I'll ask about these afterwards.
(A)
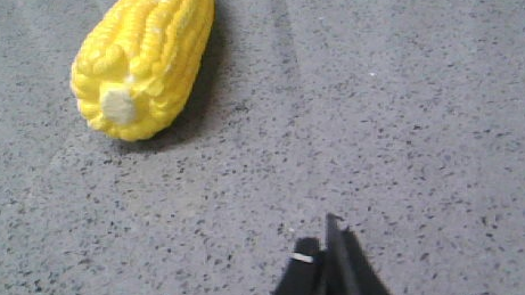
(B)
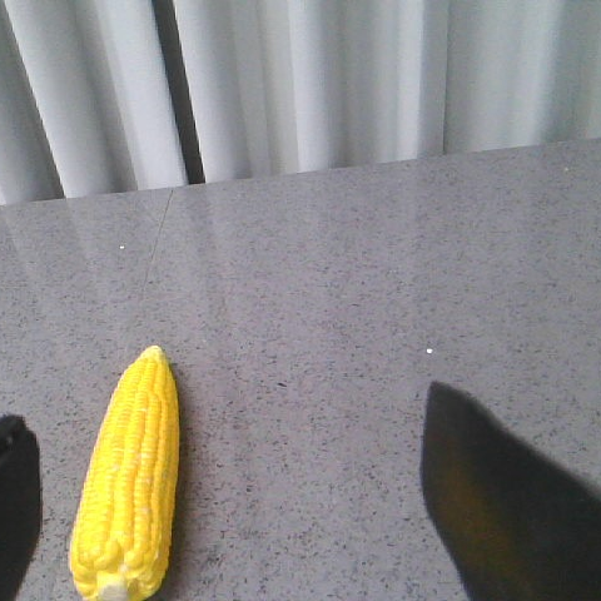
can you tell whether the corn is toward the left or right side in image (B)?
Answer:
left
